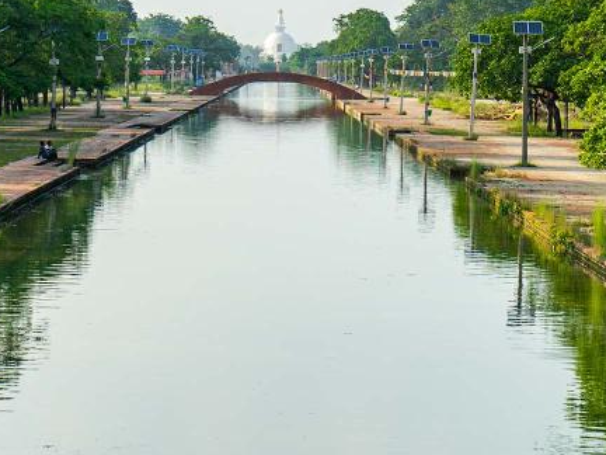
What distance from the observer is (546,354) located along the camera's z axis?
22093 mm

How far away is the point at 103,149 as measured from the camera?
62.2 m

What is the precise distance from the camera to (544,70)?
73857 millimetres

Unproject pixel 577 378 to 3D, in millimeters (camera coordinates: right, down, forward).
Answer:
(3439, 1889, 20380)

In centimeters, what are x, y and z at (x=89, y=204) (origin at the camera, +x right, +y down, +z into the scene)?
(-571, -62, 4302)

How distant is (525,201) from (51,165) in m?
17.6

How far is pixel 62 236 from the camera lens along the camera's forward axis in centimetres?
3536

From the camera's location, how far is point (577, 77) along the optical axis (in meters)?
48.2

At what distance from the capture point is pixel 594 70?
43476mm

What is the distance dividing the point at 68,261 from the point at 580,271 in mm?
9734

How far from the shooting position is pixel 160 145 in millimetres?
72528

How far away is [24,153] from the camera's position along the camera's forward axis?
194ft

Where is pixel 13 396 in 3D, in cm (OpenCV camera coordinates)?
(-333, 194, 1860)

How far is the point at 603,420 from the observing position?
1799cm

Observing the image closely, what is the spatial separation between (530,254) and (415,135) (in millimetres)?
46516

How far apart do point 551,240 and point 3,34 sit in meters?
44.5
